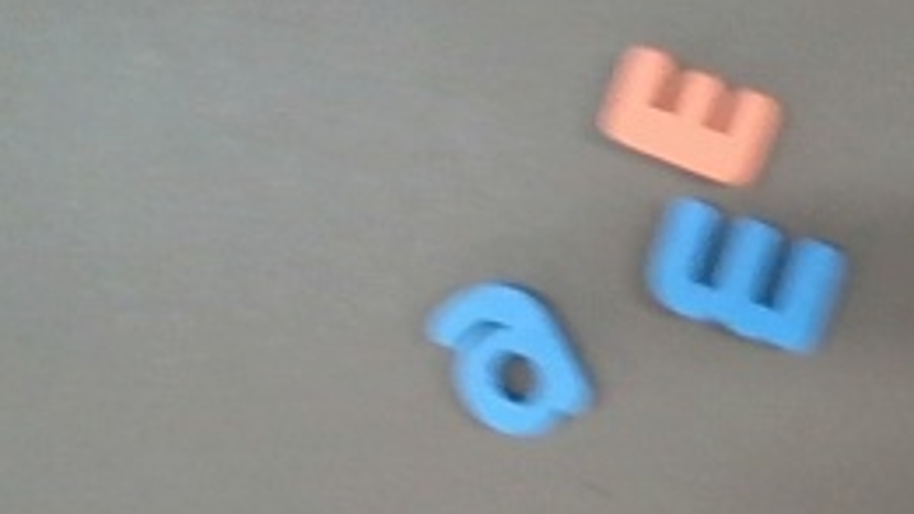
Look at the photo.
Please work out how wide the blue letter at 772,291 is. Report lengths in mm. Digits only.
23

what length is the blue letter at 772,291
Report lengths in mm. Digits only.
41

